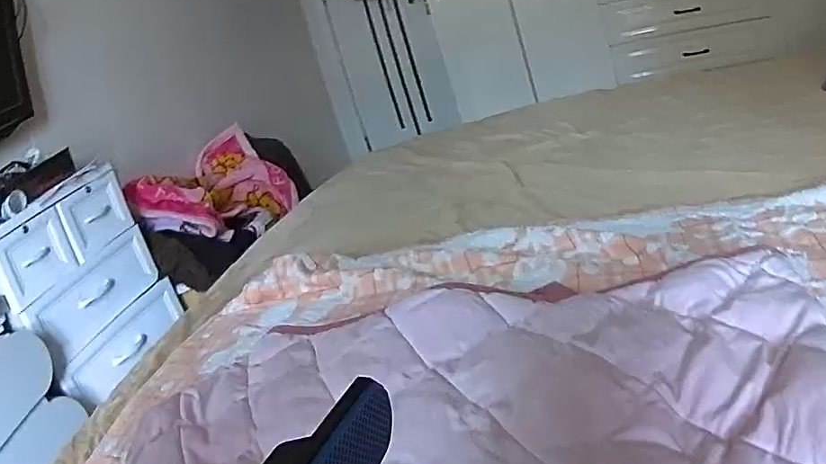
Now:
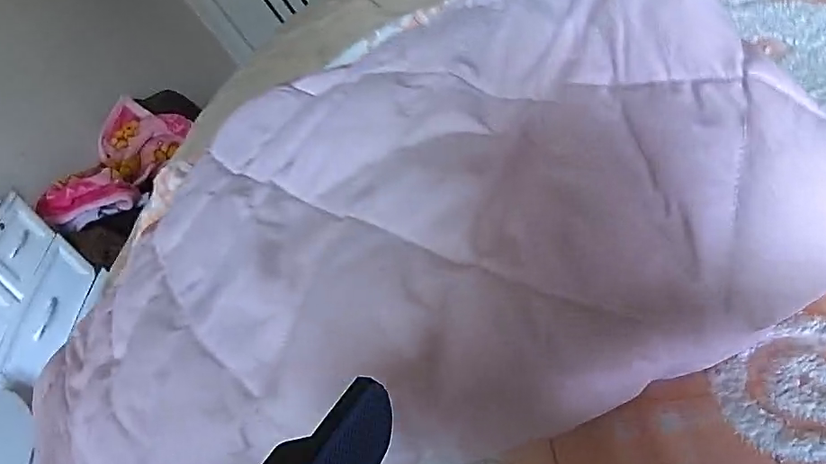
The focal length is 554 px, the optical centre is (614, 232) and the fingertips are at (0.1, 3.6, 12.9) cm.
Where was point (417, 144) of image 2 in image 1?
[626, 442]
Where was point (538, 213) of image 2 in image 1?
out of view
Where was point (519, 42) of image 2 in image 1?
[709, 383]
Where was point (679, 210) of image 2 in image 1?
out of view
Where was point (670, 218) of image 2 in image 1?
out of view
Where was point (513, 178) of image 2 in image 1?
out of view
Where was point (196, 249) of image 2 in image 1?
[403, 433]
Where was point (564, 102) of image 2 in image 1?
[739, 452]
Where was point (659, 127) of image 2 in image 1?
out of view
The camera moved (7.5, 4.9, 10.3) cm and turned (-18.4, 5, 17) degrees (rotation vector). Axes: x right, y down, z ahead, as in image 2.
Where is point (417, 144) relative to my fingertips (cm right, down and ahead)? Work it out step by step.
Match in image 1: (626, 442)
Lens distortion: too large to triangulate
Estimated depth ≈ 19.7 cm
Right of the camera ≈ -7.4 cm
Down from the camera ≈ -3.3 cm
Offset = (right, down, depth) − fingertips = (-7.4, -3.3, 19.7) − (0.1, 3.6, 12.9) = (-7.5, -6.9, 6.8) cm
Would the fingertips close on that exact spot? no
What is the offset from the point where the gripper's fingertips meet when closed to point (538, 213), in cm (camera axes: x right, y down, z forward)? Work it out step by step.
Match in image 1: out of view, so can't triangulate
Estimated depth ≈ 15.4 cm
Right of the camera = (x − centre x) × depth ÷ focal length = (538 − 614) × 15.4 ÷ 554 = -2.1 cm
Down from the camera = (y − centre y) × depth ÷ focal length = (213 − 232) × 15.4 ÷ 554 = -0.5 cm
Offset = (right, down, depth) − fingertips = (-2.1, -0.5, 15.4) − (0.1, 3.6, 12.9) = (-2.2, -4.1, 2.5) cm
Would the fingertips close on that exact spot? no
